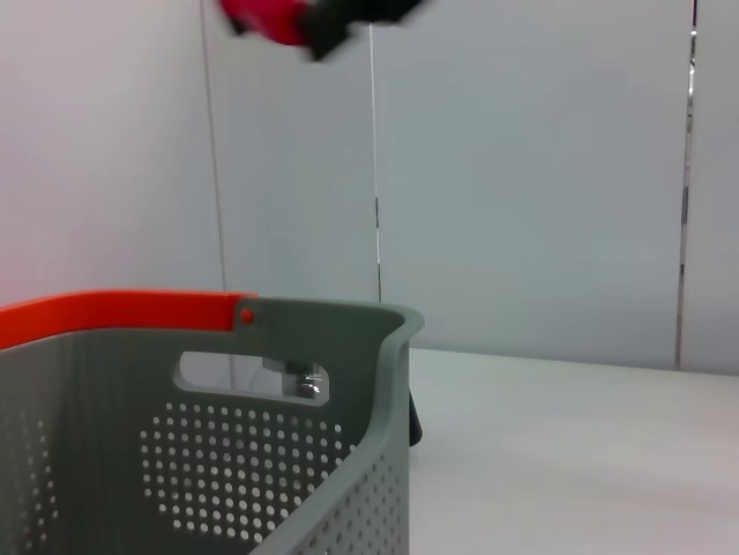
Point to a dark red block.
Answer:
(260, 15)

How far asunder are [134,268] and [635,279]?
1.957ft

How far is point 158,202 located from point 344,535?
35.8cm

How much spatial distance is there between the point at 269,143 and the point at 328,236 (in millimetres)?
160

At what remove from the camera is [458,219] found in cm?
93.4

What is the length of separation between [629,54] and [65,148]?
2.074ft

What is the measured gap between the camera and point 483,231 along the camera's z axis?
0.924 metres

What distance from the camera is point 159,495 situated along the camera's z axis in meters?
0.463

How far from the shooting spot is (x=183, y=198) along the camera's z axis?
584mm

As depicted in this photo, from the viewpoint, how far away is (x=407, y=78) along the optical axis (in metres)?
0.928

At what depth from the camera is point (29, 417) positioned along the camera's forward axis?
0.422 meters

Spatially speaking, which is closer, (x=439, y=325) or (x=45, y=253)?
(x=45, y=253)

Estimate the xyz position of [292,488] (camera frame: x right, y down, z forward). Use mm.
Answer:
(-42, 125, 429)

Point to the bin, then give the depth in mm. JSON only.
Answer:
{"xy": [231, 463], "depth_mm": 444}

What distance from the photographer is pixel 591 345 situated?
89.3 centimetres

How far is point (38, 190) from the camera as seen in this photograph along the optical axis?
0.454 m

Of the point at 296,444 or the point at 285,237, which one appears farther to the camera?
the point at 285,237

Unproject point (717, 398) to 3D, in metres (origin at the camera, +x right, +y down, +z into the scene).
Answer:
(0.375, 0.122, 0.750)

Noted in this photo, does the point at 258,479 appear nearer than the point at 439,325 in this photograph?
Yes
